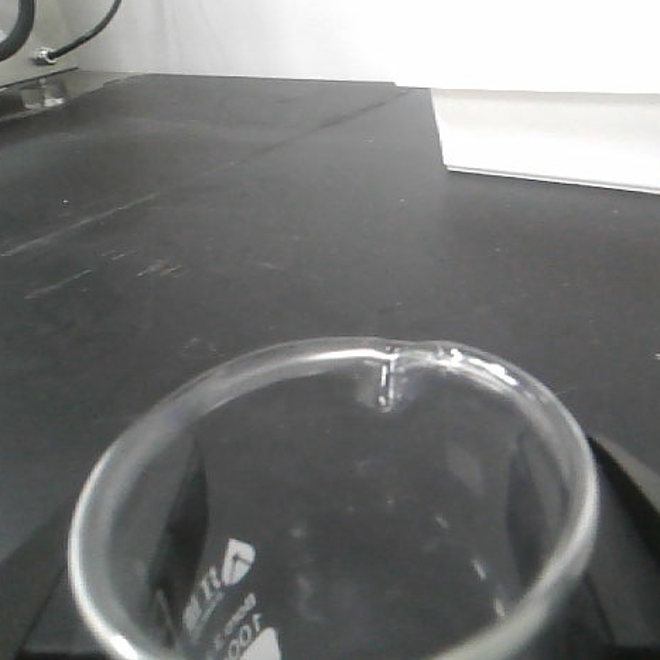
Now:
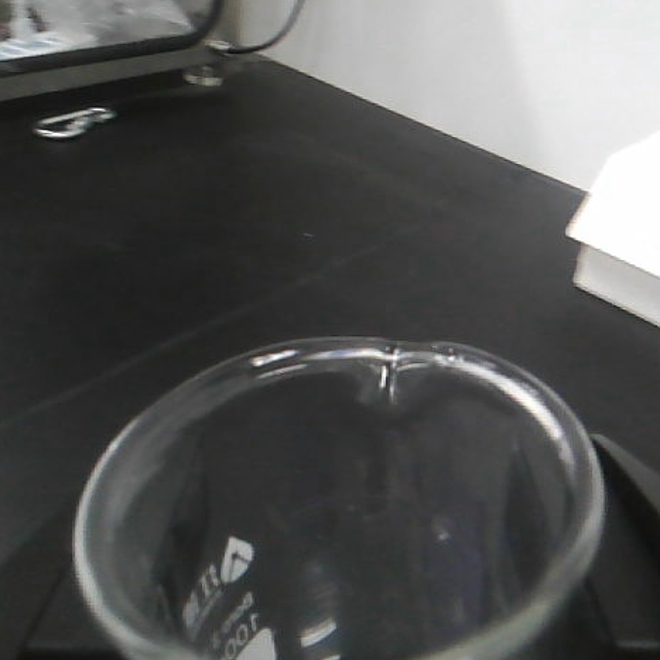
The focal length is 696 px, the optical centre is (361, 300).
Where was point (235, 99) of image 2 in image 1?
[78, 108]
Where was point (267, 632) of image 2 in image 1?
moved
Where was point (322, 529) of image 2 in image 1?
moved
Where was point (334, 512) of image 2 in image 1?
moved
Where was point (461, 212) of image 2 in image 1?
[315, 137]
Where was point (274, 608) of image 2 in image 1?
moved
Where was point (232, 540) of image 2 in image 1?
moved
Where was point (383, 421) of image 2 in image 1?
moved
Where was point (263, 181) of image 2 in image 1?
[57, 163]
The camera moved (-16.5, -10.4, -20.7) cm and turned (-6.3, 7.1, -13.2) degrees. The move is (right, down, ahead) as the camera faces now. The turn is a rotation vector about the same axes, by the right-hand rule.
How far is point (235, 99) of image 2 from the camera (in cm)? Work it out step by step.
Same point in image 1: (78, 108)
Lens distortion: small
With the camera's turn undone = (78, 108) rotated by (6.3, -7.1, 13.2) degrees = (24, -68)
Parallax in x = 24 − 235 = -211 px
Pixels from centre = 24 − 361 = -337 px
Depth = (focal length × move right − pixels from centre × move ahead) / parallax = (696 × (-16.5) − (-337) × (-20.7)) / (-211) = (-11484 − 6975.9) / (-211) = -18459.9 / (-211) = 87.5 cm
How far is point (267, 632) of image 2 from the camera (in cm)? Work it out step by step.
Same point in image 1: it moved, so can't triangulate
Estimated depth ≈ 11.0 cm
